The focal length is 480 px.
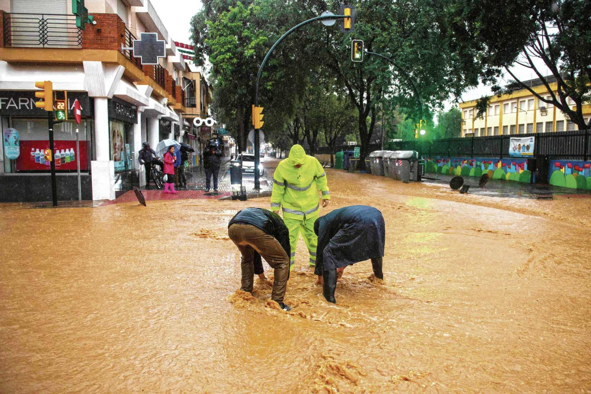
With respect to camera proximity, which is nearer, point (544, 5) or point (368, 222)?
point (368, 222)

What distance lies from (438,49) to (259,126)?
1364 centimetres

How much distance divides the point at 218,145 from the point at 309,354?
14.0 meters

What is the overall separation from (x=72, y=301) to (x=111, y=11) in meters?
13.5

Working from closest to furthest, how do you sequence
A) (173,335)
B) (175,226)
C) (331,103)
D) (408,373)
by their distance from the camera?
(408,373) < (173,335) < (175,226) < (331,103)

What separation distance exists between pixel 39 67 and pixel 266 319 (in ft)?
44.7

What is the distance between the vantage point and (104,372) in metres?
3.44

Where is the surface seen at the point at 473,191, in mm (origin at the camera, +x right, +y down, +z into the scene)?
(6602, -211, 17938)

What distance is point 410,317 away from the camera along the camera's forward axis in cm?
451

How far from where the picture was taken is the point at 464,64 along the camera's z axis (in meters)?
23.3

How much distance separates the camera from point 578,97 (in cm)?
2039

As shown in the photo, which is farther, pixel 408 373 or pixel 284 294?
pixel 284 294

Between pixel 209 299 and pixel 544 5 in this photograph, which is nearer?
pixel 209 299

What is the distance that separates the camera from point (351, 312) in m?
4.63

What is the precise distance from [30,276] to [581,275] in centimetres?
692

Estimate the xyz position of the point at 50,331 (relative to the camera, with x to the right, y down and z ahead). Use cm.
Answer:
(-213, 117, 423)

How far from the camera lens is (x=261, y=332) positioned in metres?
4.20

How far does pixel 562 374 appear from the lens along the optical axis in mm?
3395

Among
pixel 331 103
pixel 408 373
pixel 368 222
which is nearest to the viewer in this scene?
pixel 408 373

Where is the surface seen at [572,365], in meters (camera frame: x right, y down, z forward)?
(2.02, 1.23, 3.54)

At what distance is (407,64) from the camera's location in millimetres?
24859

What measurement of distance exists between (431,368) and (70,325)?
313 centimetres

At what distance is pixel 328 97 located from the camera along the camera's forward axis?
4859 cm
